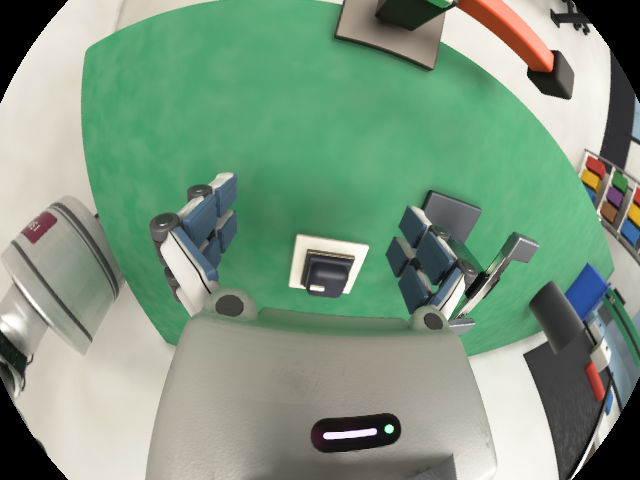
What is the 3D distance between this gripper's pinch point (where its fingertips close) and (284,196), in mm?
118

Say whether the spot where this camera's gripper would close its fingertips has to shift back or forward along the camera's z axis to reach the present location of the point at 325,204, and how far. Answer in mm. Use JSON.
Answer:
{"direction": "forward", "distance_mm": 111}

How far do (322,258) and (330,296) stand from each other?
0.058 m

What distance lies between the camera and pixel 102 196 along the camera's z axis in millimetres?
225

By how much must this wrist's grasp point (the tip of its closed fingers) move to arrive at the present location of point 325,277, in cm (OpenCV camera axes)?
(0.7, 6.5, 12.3)

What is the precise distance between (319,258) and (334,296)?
61 millimetres

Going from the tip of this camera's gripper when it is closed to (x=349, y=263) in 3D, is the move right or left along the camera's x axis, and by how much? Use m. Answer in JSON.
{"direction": "right", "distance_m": 0.041}

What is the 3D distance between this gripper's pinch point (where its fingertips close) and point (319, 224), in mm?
128

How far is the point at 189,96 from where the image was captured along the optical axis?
0.168 metres

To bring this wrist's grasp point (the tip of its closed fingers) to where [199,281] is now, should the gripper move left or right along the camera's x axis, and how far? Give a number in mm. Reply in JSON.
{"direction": "left", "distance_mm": 38}

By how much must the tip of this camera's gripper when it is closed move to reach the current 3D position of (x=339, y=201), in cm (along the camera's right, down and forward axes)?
(2.5, -3.2, 10.9)

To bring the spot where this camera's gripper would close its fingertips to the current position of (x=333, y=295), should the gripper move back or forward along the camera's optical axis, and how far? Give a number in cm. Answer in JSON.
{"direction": "forward", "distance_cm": 14.4}

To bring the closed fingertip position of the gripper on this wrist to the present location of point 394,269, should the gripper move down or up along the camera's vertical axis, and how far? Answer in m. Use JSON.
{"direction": "down", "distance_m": 0.038}

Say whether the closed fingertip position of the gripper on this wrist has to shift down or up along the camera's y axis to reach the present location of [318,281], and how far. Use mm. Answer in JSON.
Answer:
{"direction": "down", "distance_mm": 71}

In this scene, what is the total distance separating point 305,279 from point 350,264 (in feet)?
0.229

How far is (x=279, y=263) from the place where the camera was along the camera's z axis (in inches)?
12.41

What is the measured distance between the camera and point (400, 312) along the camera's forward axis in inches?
16.01

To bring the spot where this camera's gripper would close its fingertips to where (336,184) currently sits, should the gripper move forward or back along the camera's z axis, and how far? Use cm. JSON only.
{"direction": "forward", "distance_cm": 9.6}

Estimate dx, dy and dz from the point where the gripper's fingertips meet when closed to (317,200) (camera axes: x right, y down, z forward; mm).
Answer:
(-3, -33, 108)

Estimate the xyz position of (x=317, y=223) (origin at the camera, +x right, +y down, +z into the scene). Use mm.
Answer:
(-3, -22, 275)
